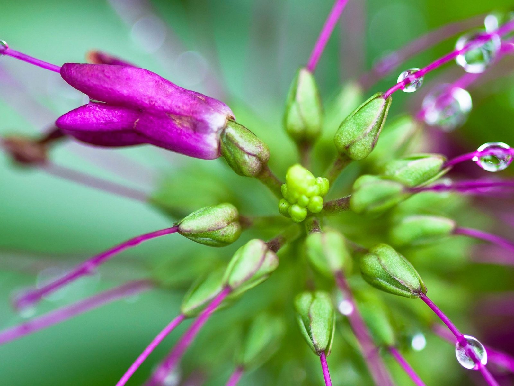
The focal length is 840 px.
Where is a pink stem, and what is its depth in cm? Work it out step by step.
Pixel: (84, 268)
Opposite edges: (15, 305), (176, 226)
Apparent span = √((176 - 15)² + (305 - 226)²) = 179 px
True span ≈ 1.1 cm
Distance = focal length · true span / apparent span = 840 · 1.1 / 179 = 5.2 cm
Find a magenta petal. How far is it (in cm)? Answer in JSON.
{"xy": [99, 118], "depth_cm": 4.7}
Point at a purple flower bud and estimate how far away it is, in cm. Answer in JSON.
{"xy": [142, 110], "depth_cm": 4.7}
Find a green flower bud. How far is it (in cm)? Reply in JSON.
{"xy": [303, 109], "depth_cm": 5.1}
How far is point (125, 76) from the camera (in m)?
0.05
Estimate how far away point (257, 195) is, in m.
0.07
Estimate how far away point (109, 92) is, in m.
0.05
